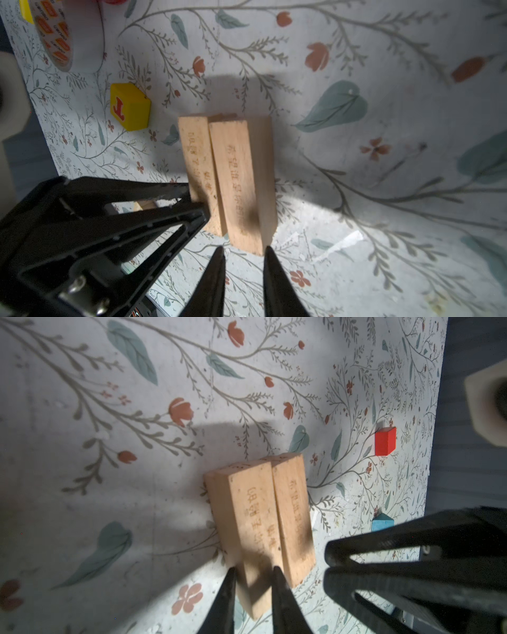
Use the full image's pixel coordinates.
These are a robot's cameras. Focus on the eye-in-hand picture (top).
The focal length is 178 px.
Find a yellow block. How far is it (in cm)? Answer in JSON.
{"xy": [129, 107], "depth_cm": 14.9}
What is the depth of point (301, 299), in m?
0.14
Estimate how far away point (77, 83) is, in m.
0.23
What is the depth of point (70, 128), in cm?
29.0
